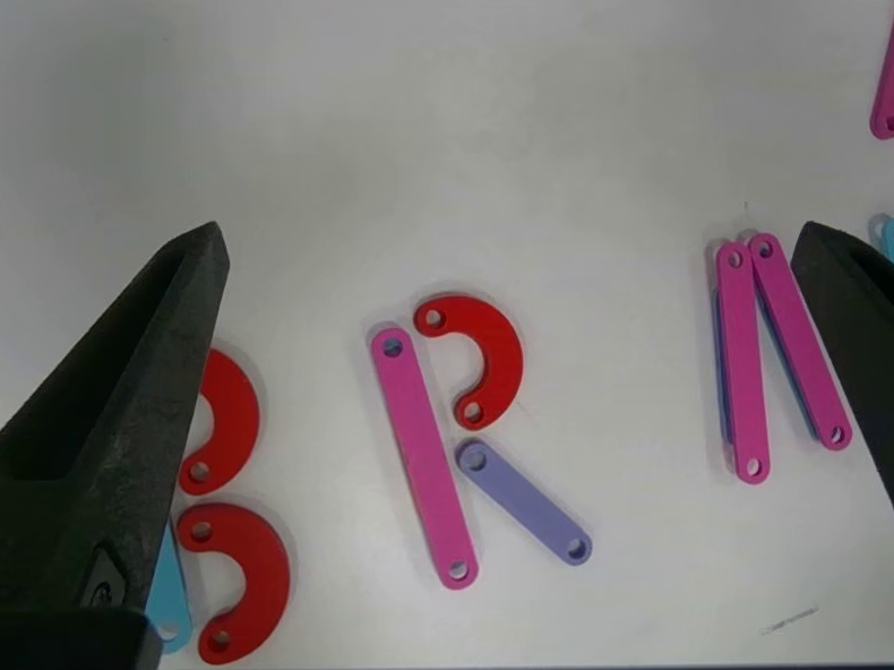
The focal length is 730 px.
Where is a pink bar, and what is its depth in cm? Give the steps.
Pixel: (393, 354)
Edges: (386, 328), (462, 587)
Span in the image = sqrt((462 - 386)^2 + (587 - 328)^2) = 270 px
Real span: about 13.3 cm
Distance from the camera = focal length * real span / span in the image = 730 * 13.3 / 270 = 36.0 cm
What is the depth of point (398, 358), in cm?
35.2
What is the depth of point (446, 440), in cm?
36.6
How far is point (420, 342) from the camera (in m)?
0.37
